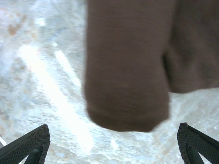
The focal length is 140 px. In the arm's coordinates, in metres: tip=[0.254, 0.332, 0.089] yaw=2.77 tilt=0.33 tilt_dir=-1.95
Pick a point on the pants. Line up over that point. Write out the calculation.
Pants: at (126, 68)
Spot straight below the gripper: (113, 127)
Gap right in the image ≈ 0.010 m
Gap up in the image ≈ 0.044 m
Image right, in the arm's axes = (cos(yaw), sin(yaw)) = (cos(2.77), sin(2.77)) = (-0.932, 0.363)
Image up, in the arm's axes = (-sin(yaw), cos(yaw)) = (-0.363, -0.932)
Move = gap right × image right + gap up × image up = 0.010 × (-0.932, 0.363) + 0.044 × (-0.363, -0.932) = (-0.025, -0.037) m
Target = tip + move = (0.254, 0.332) + (-0.025, -0.037) = (0.229, 0.295) m
Length of the move = √((-0.025)² + (-0.037)²) = 0.045 m
Lined up before the move (within 0.02 m)? 0.045 ≥ 0.02, so no
